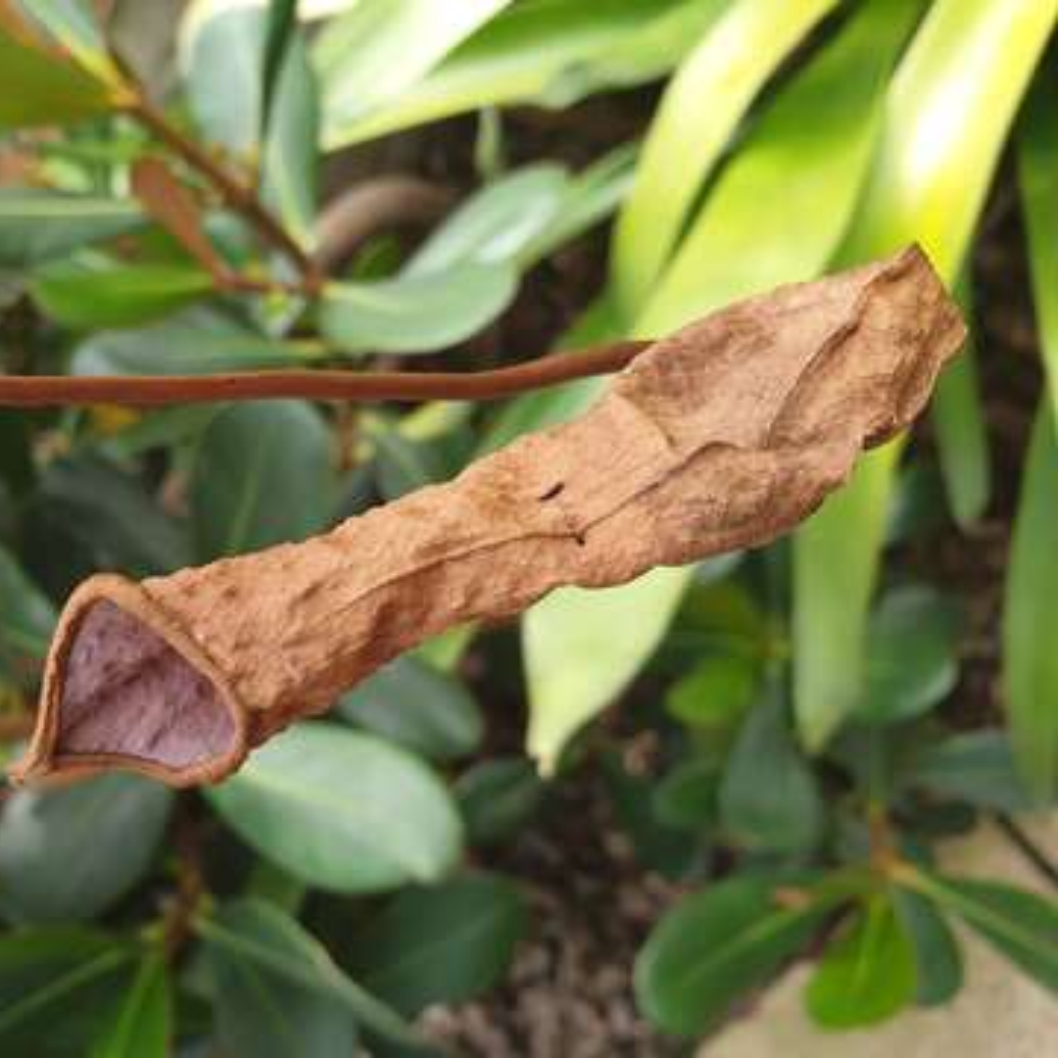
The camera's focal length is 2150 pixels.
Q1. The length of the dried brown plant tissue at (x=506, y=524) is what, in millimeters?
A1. 114 mm

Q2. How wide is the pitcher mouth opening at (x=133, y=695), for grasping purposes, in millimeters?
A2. 24 mm

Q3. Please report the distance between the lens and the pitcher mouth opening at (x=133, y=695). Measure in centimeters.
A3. 23.8 cm

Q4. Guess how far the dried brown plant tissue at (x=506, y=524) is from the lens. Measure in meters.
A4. 0.238 m

